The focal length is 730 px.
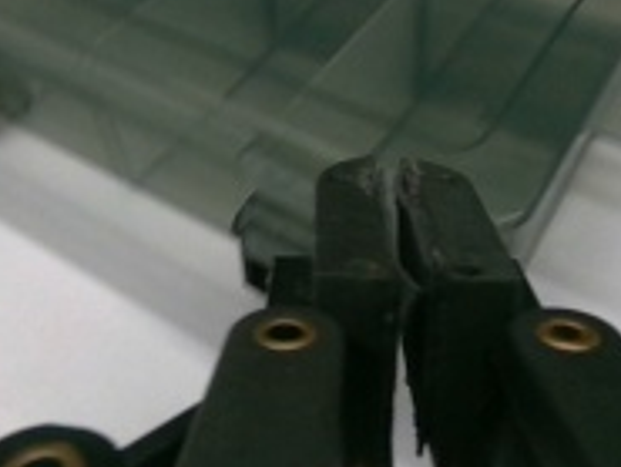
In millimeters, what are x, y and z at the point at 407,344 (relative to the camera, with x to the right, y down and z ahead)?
(11, 12, 81)

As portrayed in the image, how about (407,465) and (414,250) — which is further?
(407,465)

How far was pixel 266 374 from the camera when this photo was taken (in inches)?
2.51

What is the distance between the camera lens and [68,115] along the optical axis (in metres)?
0.175

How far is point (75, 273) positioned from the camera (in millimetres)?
175

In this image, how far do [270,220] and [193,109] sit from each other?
0.025 metres

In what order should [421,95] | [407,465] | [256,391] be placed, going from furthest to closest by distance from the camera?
[421,95]
[407,465]
[256,391]

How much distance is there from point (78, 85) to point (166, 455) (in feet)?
0.363

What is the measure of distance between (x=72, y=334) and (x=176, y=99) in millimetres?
62

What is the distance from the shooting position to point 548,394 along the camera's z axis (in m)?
0.061

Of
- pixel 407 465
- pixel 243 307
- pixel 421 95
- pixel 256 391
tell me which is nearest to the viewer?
pixel 256 391

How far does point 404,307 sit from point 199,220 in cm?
10.6

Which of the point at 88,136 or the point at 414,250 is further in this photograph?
the point at 88,136

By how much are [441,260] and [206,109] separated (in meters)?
0.073

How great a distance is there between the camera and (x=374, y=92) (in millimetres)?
170

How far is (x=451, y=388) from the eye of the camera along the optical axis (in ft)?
0.250

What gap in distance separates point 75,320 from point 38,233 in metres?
0.029

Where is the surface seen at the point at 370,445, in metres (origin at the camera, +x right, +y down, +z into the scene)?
(0.006, 0.022, 0.078)

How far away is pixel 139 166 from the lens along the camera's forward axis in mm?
174

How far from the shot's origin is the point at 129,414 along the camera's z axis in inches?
6.03

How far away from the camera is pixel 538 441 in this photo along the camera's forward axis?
2.45 inches

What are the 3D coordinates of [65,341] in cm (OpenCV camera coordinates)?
(-5.4, 2.3, 16.4)
